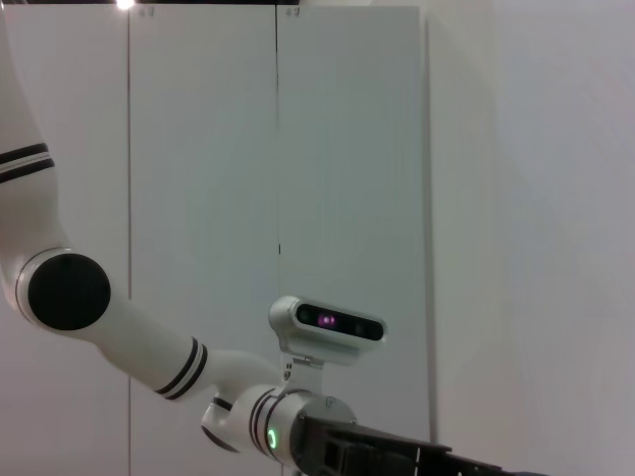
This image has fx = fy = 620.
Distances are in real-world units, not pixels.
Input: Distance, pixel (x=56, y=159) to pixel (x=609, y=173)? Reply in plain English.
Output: My estimate is 115 cm.
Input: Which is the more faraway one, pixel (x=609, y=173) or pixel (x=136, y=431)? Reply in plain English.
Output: It's pixel (x=136, y=431).
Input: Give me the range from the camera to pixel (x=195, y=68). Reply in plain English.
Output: Approximately 143 cm.
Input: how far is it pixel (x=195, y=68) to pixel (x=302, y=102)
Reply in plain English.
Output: Around 26 cm, point to point.
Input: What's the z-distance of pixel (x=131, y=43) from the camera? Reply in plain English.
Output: 142 cm.
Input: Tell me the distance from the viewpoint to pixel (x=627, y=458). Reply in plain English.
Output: Pixel (x=627, y=458) sits about 72 cm away.
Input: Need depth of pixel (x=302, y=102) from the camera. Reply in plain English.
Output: The depth is 143 cm.
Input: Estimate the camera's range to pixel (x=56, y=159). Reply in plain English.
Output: I'd say 140 cm.
